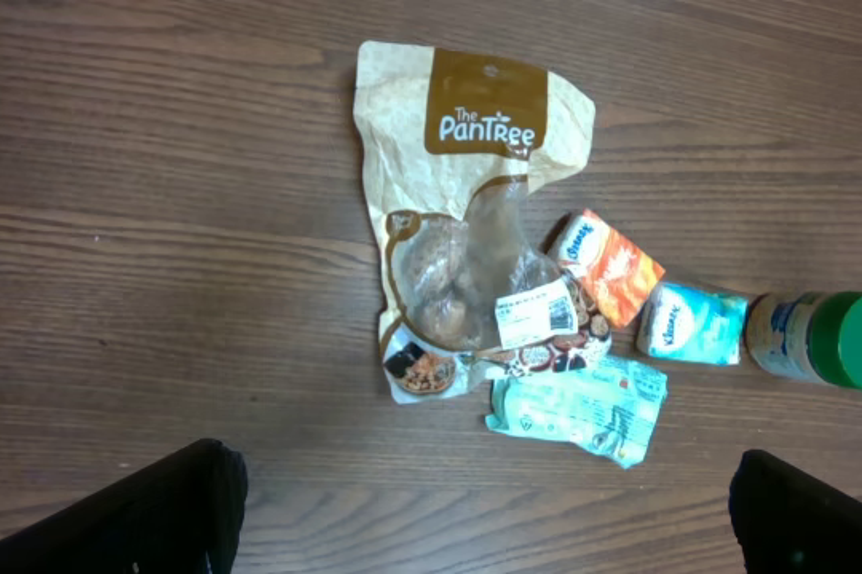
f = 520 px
To center on the bottle @ 826,337, the arm must translate right.
The side offset from the fingertips to the light-green packet @ 588,407 works out to 7.1 cm to the right.
To grasp the orange packet @ 616,273, the jaws have to slide right.
Only counting the approach direction, the light-green packet @ 588,407 is forward of the fingertip plane by 20.7 cm.
The forward offset of the orange packet @ 616,273 from the gripper's fingertips along the gripper's axis is 25.0 cm.
